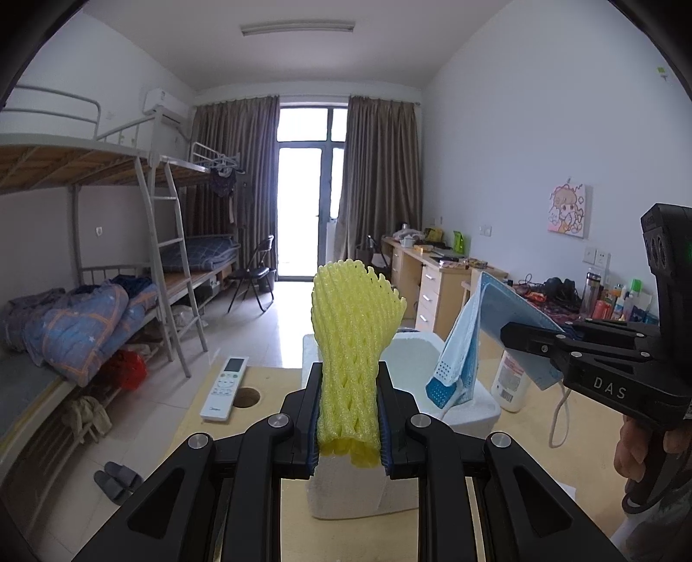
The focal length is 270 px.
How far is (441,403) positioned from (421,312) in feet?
6.44

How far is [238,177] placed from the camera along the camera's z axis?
290.8cm

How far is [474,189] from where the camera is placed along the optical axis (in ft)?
6.87

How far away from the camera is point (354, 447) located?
3.04 inches

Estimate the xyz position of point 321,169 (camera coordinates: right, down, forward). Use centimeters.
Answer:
(-37.5, -185.2, 341.1)

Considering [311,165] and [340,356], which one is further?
[311,165]

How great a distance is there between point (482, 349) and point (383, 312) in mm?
1166

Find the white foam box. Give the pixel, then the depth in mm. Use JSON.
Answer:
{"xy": [414, 350], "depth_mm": 339}

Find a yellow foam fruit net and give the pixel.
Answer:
[351,346]

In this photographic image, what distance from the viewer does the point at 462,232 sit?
238.2cm

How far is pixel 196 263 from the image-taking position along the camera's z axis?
2.56 m

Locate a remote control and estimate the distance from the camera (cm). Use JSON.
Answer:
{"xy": [225, 382], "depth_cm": 43.4}

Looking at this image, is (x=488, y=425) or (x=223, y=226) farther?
(x=223, y=226)

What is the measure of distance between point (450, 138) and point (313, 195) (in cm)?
200.6

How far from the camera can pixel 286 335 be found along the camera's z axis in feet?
7.43

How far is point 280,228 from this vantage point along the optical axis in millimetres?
3621

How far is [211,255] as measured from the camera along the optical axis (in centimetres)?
273.6

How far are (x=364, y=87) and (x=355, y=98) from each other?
26.8 centimetres

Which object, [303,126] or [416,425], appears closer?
[416,425]

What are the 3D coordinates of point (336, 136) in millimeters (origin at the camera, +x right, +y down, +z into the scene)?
(-170, -2343, 3271)
